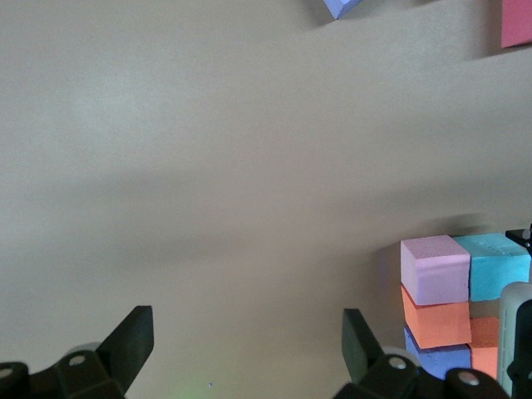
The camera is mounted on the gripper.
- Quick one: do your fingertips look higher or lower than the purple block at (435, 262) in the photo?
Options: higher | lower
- lower
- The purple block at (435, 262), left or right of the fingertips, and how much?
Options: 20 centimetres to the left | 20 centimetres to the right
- 20 centimetres to the right
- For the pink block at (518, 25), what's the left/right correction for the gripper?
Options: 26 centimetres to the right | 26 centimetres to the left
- 26 centimetres to the right
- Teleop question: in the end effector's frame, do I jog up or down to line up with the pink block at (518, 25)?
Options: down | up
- up
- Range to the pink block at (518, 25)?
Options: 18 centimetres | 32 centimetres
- 32 centimetres
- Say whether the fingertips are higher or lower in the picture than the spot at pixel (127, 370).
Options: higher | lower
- higher
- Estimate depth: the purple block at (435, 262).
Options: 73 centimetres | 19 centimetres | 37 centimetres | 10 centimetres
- 37 centimetres
